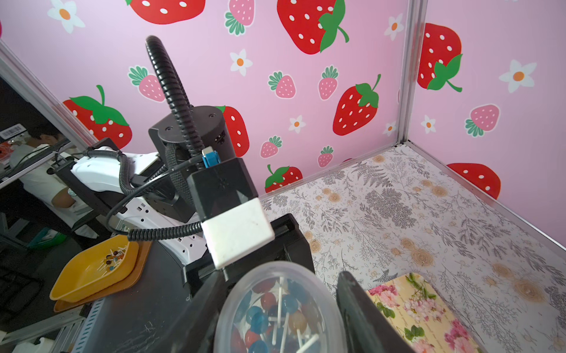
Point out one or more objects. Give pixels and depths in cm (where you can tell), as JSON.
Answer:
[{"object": "yellow dish", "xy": [76, 281]}, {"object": "jar", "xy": [276, 287], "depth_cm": 10.0}]

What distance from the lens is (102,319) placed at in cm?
60.4

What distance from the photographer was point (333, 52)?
0.600 meters

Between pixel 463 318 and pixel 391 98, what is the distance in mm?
630

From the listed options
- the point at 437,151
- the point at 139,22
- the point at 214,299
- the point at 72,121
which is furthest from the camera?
the point at 437,151

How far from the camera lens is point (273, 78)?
60.3 centimetres

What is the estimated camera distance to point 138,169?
28.6 cm

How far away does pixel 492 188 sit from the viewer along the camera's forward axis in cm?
54.7

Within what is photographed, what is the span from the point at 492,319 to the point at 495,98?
45.2 cm

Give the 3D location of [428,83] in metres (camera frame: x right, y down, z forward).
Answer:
(0.477, -0.267, 0.633)

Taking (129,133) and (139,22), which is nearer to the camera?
(139,22)

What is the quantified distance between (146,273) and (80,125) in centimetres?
47.8

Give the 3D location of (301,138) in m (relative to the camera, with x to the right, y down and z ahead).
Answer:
(0.081, -0.122, 0.743)

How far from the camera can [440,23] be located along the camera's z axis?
0.536 metres

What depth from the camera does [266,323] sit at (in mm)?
98

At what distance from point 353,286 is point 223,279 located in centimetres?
5.7

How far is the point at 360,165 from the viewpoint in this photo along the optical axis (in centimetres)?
76.4

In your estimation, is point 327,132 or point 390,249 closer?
point 390,249
